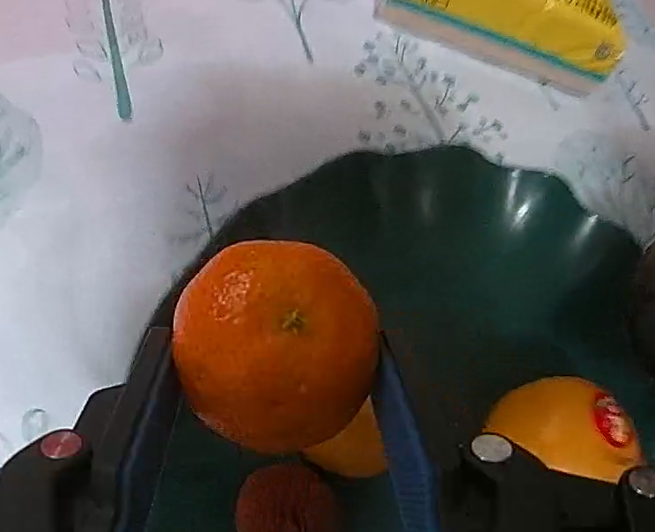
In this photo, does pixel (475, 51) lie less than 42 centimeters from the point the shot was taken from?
yep

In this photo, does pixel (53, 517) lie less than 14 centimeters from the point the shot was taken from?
yep

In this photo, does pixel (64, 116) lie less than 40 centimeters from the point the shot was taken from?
yep

